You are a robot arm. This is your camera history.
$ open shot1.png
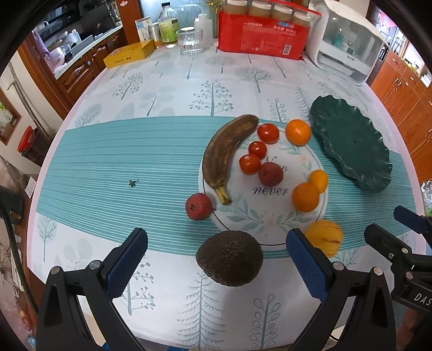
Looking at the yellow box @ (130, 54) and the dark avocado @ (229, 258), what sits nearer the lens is the dark avocado.
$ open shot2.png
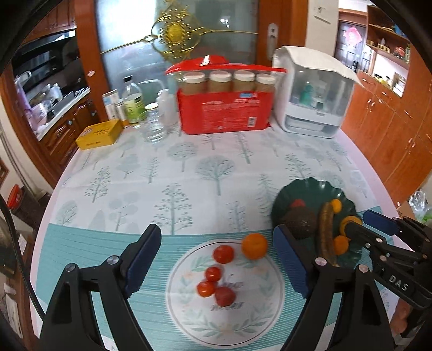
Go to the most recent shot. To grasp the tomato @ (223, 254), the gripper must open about 36 millimetres.
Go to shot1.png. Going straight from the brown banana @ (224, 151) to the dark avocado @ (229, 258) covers 133 millimetres.
